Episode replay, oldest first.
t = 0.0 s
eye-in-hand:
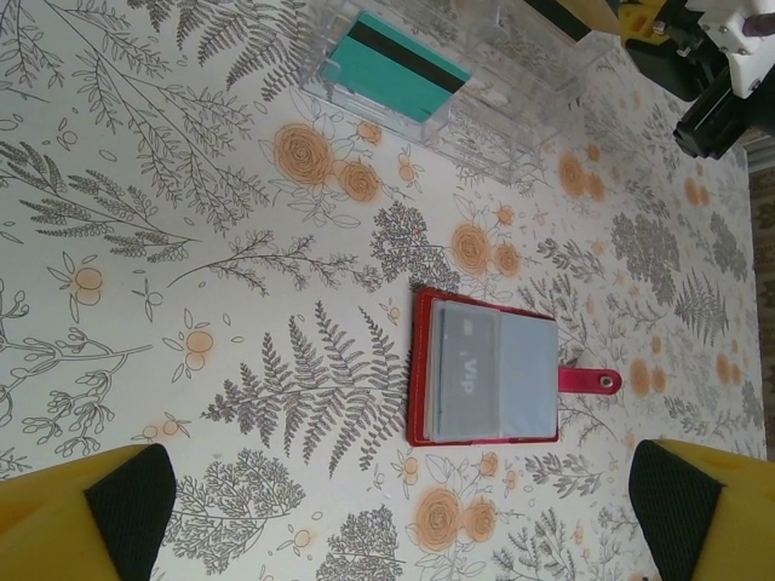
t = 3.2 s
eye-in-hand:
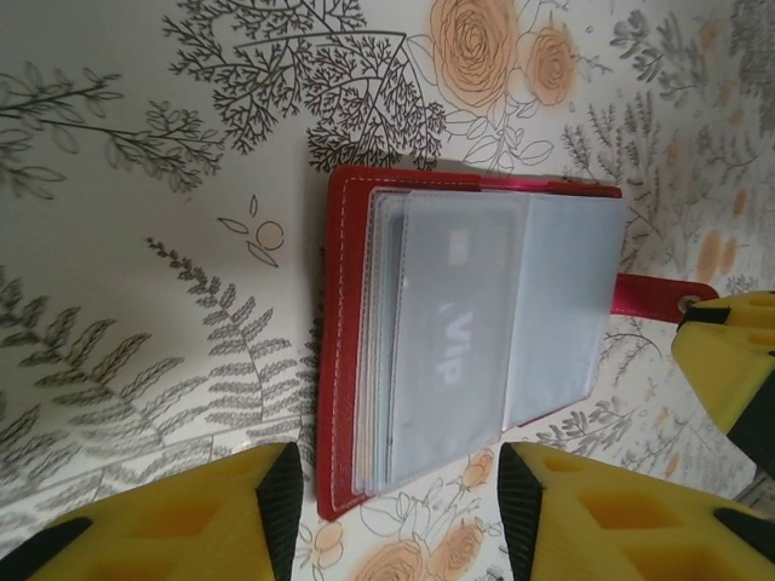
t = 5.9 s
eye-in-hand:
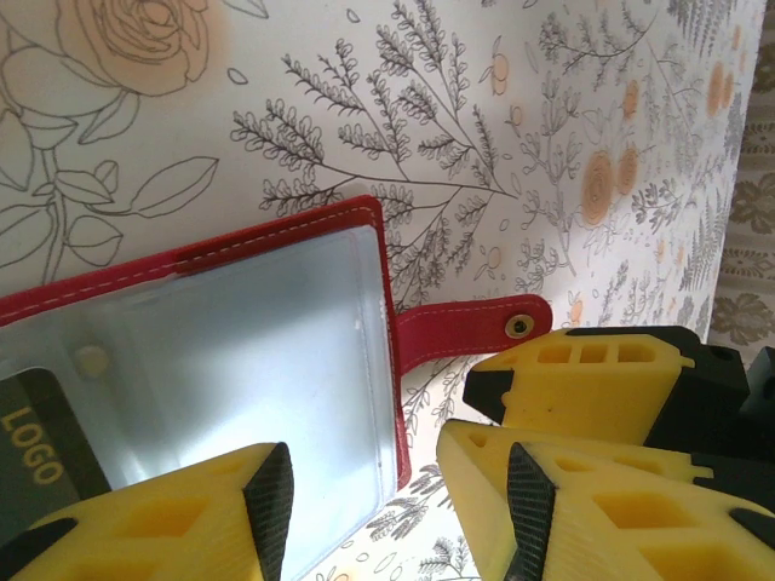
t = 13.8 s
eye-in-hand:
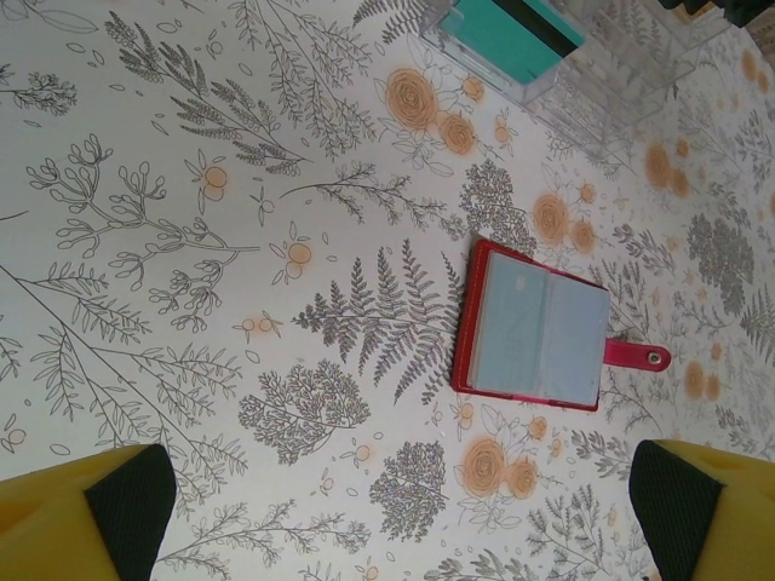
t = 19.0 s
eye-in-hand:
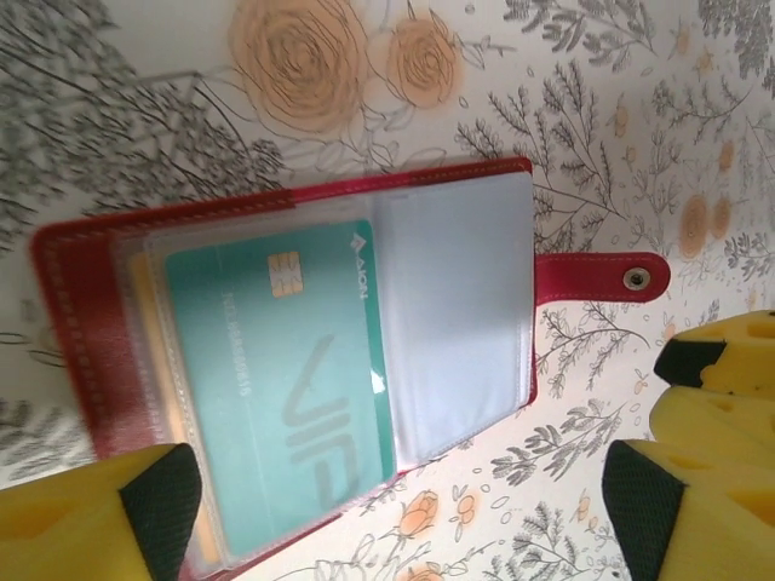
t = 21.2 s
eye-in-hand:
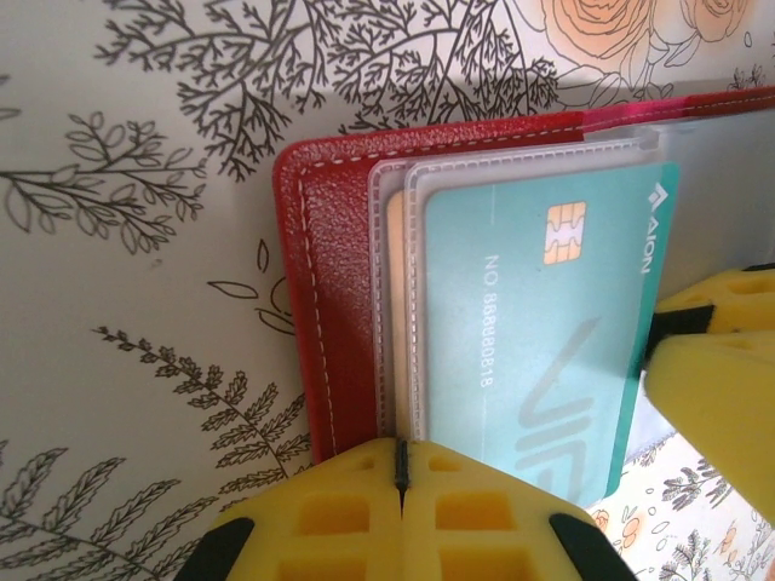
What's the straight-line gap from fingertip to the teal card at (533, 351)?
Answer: 0.034 m from the fingertips.
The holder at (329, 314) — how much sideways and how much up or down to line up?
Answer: Roughly 0.012 m left and 0.035 m up.
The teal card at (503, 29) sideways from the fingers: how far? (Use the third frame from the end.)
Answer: 0.070 m right, more or less.
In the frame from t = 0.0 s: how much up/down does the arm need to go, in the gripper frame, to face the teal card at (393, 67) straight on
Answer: About 0.070 m up.
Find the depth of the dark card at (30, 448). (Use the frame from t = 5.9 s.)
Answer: 0.082 m or so.
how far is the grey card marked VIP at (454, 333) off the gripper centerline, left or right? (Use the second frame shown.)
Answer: Best guess: 0.019 m right.
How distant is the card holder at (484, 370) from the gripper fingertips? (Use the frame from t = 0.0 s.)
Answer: My estimate: 0.258 m.
